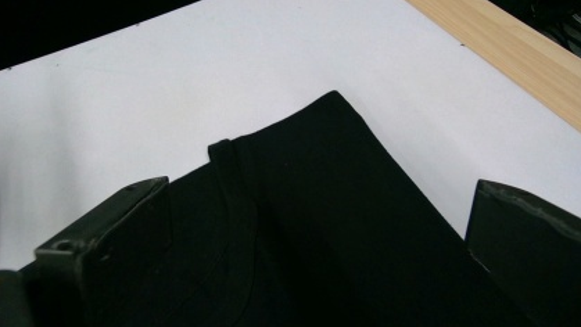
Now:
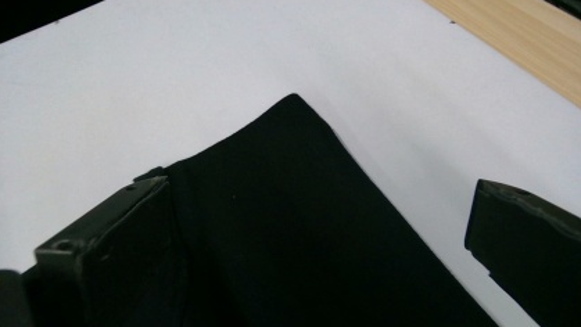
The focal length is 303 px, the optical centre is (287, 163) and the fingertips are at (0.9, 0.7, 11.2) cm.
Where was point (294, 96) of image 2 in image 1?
[334, 92]
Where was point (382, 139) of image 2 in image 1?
[402, 130]
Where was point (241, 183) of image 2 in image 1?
[291, 155]
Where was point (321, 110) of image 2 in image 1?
[355, 105]
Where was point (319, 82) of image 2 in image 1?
[353, 84]
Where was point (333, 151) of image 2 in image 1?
[364, 137]
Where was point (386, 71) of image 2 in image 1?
[407, 79]
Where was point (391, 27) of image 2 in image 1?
[412, 45]
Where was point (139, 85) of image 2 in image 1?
[207, 77]
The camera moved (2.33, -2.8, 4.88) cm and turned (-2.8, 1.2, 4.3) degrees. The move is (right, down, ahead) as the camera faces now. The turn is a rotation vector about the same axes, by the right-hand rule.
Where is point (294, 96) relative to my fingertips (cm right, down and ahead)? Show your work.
Match in image 1: (334, 92)
Lens distortion: small
Without the rotation = (334, 92) rotated by (2.8, -1.2, -4.3) degrees = (322, 73)
Parallax in x = 322 − 294 = 28 px
Pixels from centre = 322 − 287 = 35 px
Depth = (focal length × move right − pixels from centre × move ahead) / parallax = (303 × 2.33 − 35 × 4.88) / 28 = (705.99 − 170.8) / 28 = 535.19 / 28 = 19.1 cm
Right of the camera = (x − centre x) × depth / focal length = (294 − 287) × 19.1 / 303 = 0.4 cm
Down from the camera = (y − centre y) × depth / focal length = (96 − 163) × 19.1 / 303 = -4.2 cm
Offset = (right, down, depth) − fingertips = (0.4, -4.2, 19.1) − (0.9, 0.7, 11.2) = (-0.5, -4.9, 7.9) cm
Would the fingertips close on that exact spot? no
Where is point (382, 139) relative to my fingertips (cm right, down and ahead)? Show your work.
Match in image 1: (402, 130)
Lens distortion: small
Without the rotation = (402, 130) rotated by (2.8, -1.2, -4.3) degrees = (392, 107)
Parallax in y = 107 − 139 = -32 px
Pixels from centre = 107 − 163 = -56 px
Depth = (focal length × move down − pixels from centre × move ahead) / parallax = (303 × (-2.8) − (-56) × 4.88) / (-32) = (-848.4 − (-273.28)) / (-32) = -575.12 / (-32) = 18.0 cm
Right of the camera = (x − centre x) × depth / focal length = (382 − 287) × 18.0 / 303 = 5.6 cm
Down from the camera = (y − centre y) × depth / focal length = (139 − 163) × 18.0 / 303 = -1.4 cm
Offset = (right, down, depth) − fingertips = (5.6, -1.4, 18.0) − (0.9, 0.7, 11.2) = (4.7, -2.1, 6.8) cm
Would the fingertips close on that exact spot? no
